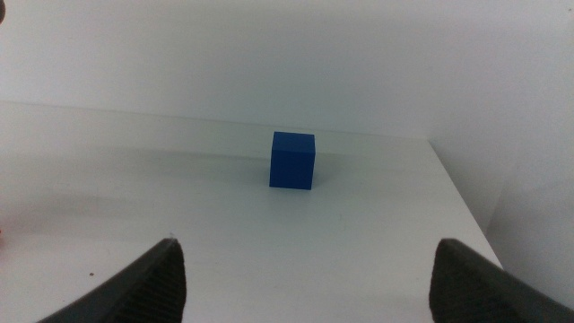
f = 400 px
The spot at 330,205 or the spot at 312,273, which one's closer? The spot at 312,273.
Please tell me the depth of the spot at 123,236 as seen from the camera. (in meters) ~0.390 m.
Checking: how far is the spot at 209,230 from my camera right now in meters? ~0.410 m.
